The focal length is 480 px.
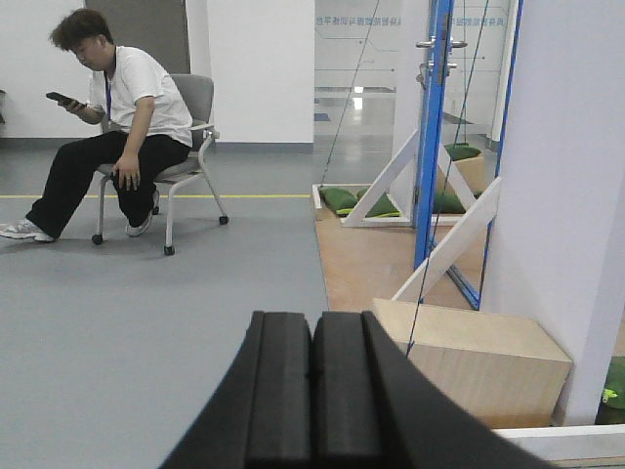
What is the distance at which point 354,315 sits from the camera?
11.3 centimetres

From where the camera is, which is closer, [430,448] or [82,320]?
[430,448]

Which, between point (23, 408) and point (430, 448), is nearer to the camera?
point (430, 448)

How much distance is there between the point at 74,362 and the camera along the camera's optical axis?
1.691 metres

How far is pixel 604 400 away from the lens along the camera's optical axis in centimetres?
134.8

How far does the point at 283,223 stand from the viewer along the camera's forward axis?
3018 millimetres

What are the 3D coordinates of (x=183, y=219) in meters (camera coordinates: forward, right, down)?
(3.080, -0.815, 0.004)

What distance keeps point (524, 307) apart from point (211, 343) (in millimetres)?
1090

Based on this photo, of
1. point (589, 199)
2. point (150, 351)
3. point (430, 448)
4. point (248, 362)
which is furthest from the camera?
point (150, 351)

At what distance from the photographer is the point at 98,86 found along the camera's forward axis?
2.519 meters

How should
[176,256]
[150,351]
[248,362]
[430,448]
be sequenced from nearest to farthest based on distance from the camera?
1. [430,448]
2. [248,362]
3. [150,351]
4. [176,256]

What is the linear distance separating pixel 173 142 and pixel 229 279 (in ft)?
2.652

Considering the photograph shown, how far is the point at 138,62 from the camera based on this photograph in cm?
241.1

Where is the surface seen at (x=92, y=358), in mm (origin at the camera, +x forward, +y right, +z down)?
(1710, -766, 487)

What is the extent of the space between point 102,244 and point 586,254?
233.9 centimetres

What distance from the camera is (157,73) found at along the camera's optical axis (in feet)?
8.126

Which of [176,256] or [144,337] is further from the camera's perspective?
[176,256]

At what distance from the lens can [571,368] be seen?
1.289 m

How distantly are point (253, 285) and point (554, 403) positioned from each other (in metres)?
1.313

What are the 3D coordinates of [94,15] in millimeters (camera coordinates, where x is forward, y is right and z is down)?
(2272, -1008, -945)

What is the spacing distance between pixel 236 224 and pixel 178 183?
573mm

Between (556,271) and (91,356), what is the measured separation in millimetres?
1537

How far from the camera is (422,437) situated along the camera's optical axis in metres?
0.071
